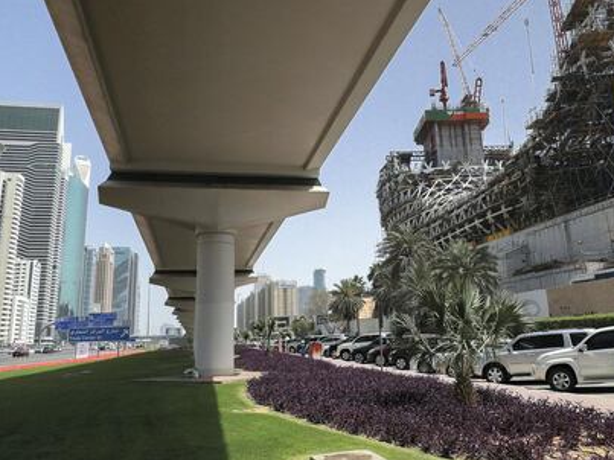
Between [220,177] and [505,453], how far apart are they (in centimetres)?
1430

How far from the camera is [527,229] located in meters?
56.7

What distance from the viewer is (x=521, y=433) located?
8650mm

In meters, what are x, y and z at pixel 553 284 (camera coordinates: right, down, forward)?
(21.01, 4.50, 48.90)

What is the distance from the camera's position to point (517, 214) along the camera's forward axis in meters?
65.3

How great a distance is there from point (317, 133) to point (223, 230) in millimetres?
8066

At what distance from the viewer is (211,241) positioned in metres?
23.5

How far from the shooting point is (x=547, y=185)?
5732 centimetres

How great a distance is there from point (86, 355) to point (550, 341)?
40.6 meters

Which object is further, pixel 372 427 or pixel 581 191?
pixel 581 191

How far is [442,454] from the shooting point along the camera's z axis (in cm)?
839

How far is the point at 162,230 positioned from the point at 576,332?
73.6 ft

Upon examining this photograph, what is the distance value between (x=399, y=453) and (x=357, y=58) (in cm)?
753

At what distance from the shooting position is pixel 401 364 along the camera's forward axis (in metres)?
29.4

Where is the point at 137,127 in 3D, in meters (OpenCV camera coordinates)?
(-4.61, -2.86, 16.11)

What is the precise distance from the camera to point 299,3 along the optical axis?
9783 millimetres

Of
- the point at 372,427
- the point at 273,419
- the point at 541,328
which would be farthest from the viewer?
the point at 541,328

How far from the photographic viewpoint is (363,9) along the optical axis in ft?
32.7

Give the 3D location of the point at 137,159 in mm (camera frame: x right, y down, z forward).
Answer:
(-5502, -2373, 19313)

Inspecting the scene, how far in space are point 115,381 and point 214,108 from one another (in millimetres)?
12273

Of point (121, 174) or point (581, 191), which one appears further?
point (581, 191)

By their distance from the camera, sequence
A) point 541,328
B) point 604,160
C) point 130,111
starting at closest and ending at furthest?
1. point 130,111
2. point 541,328
3. point 604,160

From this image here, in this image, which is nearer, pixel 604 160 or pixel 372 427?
pixel 372 427
